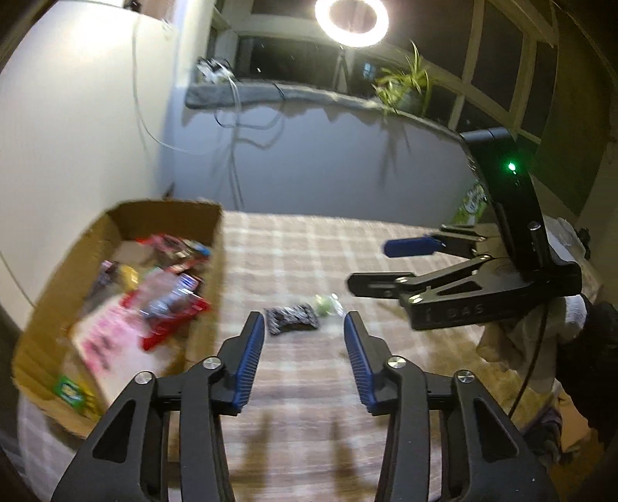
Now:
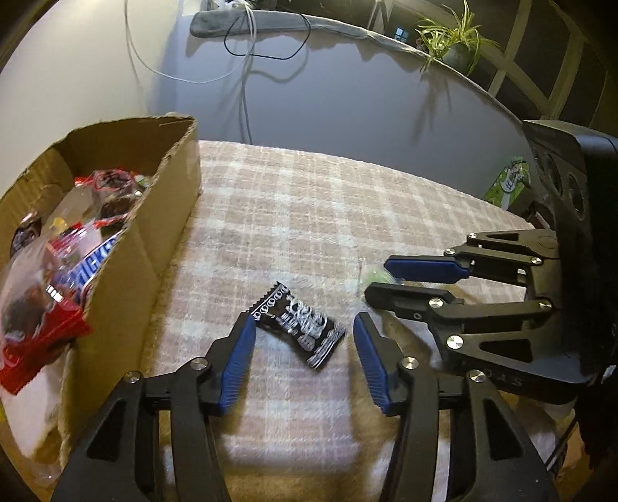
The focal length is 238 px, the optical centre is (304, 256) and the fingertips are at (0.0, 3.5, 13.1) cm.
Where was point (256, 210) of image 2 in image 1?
[262, 260]
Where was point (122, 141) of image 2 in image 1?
[167, 215]
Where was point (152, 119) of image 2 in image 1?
[191, 203]
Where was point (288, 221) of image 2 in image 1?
[283, 266]
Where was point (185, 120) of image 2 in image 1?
[215, 206]
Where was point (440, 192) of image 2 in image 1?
[391, 231]
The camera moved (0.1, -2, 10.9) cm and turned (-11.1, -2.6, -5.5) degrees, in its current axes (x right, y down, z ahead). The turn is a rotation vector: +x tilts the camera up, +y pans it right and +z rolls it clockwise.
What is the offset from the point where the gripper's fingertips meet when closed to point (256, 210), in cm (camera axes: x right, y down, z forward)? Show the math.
Same point in image 1: (262, 260)
Lens distortion: too large to triangulate
Depth ≈ 17.7 cm
Right of the camera ≈ -3.7 cm
Down from the camera ≈ -3.6 cm
From the fingertips = (right, down, depth) - fingertips = (-3.7, -3.6, 17.7) - (0.0, 3.5, 13.1) = (-3.7, -7.1, 4.6) cm
If I closed now, would that point be between the fingertips? no
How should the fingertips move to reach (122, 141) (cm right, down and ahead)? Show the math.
Same point in image 1: (167, 215)
Lens distortion: too large to triangulate
Depth ≈ 14.0 cm
Right of the camera ≈ -15.5 cm
Down from the camera ≈ -9.8 cm
From the fingertips = (right, down, depth) - fingertips = (-15.5, -9.8, 14.0) - (0.0, 3.5, 13.1) = (-15.5, -13.3, 0.9) cm
If I closed now, would that point be between the fingertips? no
